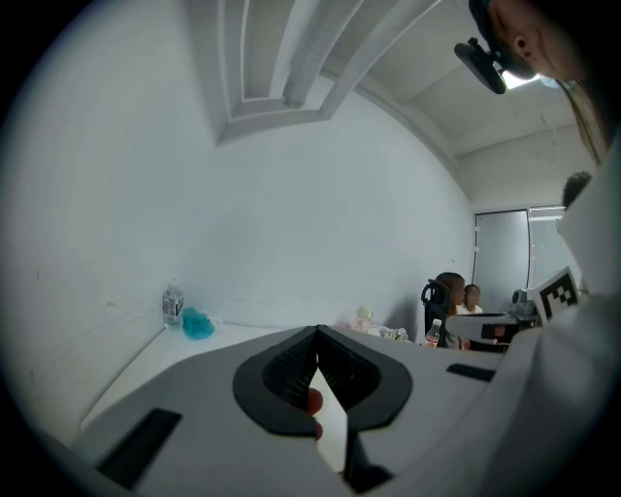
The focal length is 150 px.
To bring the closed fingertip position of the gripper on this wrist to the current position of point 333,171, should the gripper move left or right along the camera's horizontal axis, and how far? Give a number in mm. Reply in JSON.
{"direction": "right", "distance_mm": 97}

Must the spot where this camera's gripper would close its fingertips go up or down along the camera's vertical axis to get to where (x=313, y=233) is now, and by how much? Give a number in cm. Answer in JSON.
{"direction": "up", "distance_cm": 12.5}

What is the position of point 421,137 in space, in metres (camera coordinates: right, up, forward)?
(1.119, 1.155, 1.091)

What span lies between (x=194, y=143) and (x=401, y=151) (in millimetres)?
1323

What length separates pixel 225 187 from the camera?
560 mm

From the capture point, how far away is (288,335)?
89 millimetres

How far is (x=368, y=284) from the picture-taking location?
82.5cm

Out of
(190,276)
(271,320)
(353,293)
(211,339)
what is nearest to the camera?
(211,339)

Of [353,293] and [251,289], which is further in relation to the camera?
[353,293]

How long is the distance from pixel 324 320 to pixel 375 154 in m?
1.08

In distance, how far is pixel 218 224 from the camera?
556 millimetres

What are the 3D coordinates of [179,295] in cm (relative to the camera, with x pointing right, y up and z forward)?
(-48.4, -17.2, 40.6)

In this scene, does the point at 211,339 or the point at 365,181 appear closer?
the point at 211,339

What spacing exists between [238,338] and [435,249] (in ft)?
5.12

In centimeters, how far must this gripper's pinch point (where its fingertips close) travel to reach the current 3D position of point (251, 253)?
57.0

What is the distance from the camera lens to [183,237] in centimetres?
49.8

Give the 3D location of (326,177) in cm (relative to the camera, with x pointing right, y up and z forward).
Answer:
(6.7, 37.4, 72.1)

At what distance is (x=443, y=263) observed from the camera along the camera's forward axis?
46.35 inches

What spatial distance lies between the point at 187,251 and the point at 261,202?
1.277ft

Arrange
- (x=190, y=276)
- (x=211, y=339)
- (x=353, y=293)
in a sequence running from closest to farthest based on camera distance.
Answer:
1. (x=211, y=339)
2. (x=190, y=276)
3. (x=353, y=293)

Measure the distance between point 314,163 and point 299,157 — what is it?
3.37 inches

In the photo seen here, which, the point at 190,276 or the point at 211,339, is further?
the point at 190,276

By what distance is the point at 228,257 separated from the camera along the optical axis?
0.57 m

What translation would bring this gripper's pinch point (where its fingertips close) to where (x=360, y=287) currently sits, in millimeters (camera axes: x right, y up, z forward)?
(261, -175, 696)

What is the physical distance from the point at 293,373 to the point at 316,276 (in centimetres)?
64.2

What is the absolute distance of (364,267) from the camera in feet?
2.66

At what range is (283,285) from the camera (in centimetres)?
65.7
